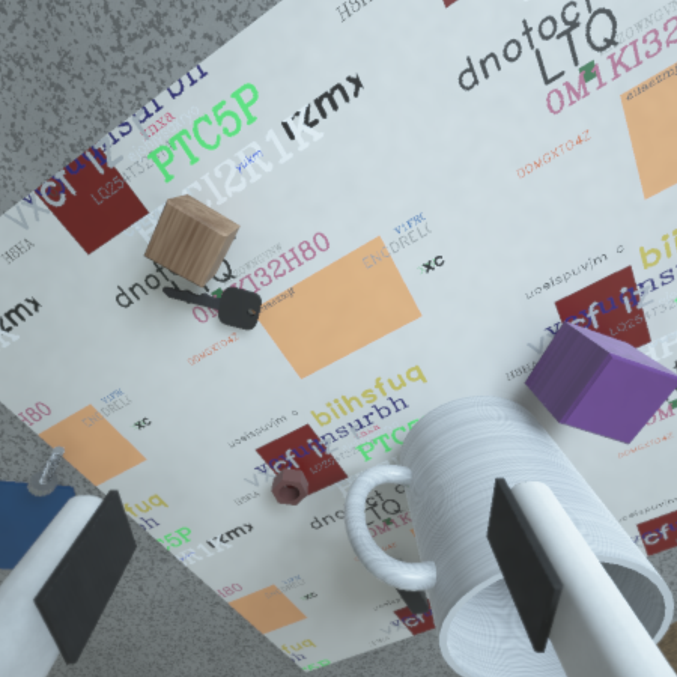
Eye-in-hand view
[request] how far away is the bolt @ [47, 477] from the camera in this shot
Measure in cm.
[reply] 23.0 cm
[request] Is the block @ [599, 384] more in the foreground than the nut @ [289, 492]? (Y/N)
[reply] Y
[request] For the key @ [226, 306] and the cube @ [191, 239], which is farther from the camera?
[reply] the key
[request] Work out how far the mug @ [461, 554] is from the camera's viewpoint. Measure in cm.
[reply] 15.3 cm
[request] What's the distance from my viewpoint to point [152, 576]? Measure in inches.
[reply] 11.3 in
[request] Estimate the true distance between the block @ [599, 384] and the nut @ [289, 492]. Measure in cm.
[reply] 18.0 cm
